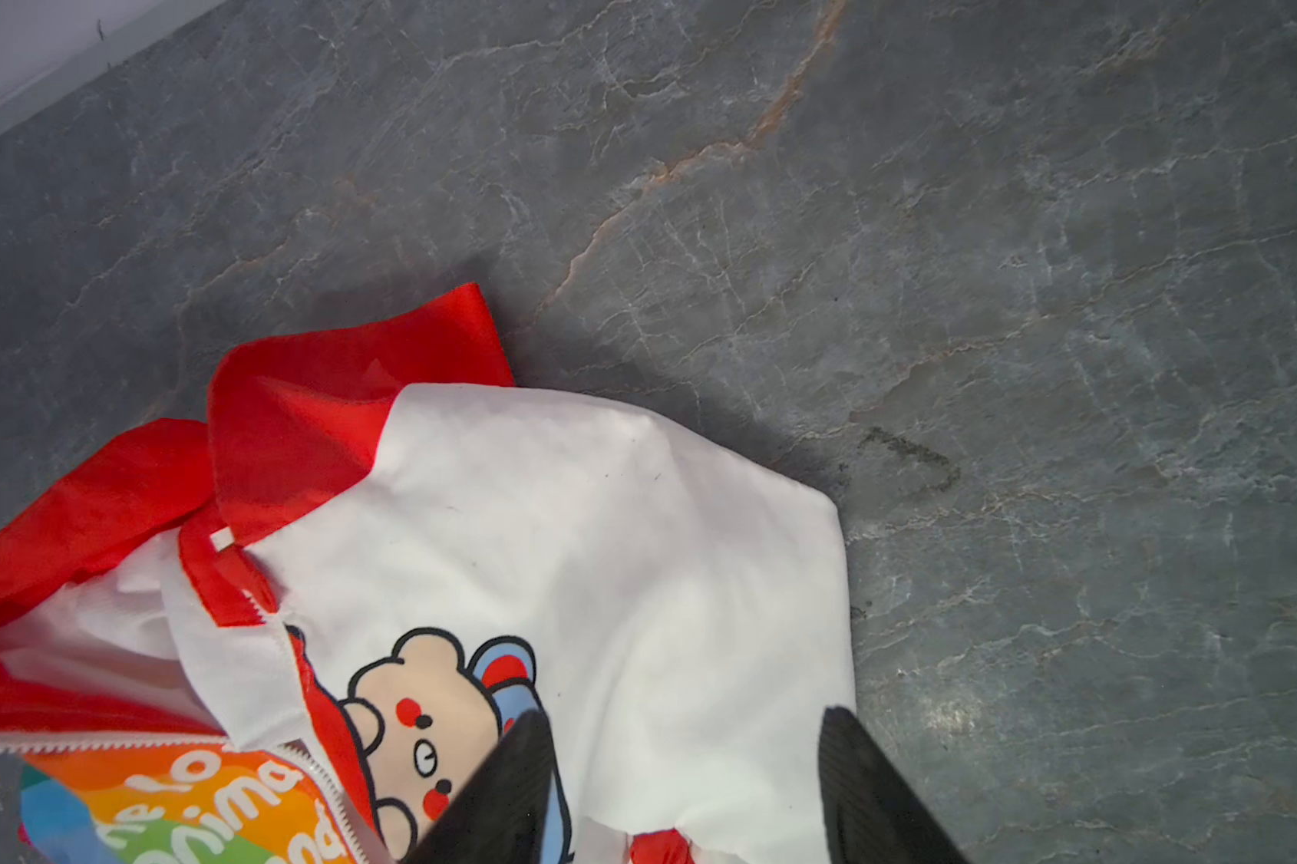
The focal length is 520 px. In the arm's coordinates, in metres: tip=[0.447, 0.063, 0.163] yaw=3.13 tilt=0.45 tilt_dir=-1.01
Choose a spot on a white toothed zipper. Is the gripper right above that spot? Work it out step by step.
White toothed zipper: pixel (300, 762)
Where the gripper would land: (753, 545)
Error right in the picture ≈ -0.249 m
Error up in the picture ≈ -0.132 m
Picture right, in the arm's axes = (cos(yaw), sin(yaw)) = (cos(3.13), sin(3.13)) = (-1.000, 0.012)
Picture up, in the arm's axes = (-sin(yaw), cos(yaw)) = (-0.012, -1.000)
Move = error right × picture right + error up × picture up = -0.249 × (-1.000, 0.012) + (-0.132) × (-0.012, -1.000) = (0.251, 0.129) m
Goal = tip + move = (0.447, 0.063) + (0.251, 0.129) = (0.698, 0.192) m
Length of the move = √(0.251² + 0.129²) = 0.282 m
Lined up (within 0.02 m)? 0.282 ≥ 0.02, so no
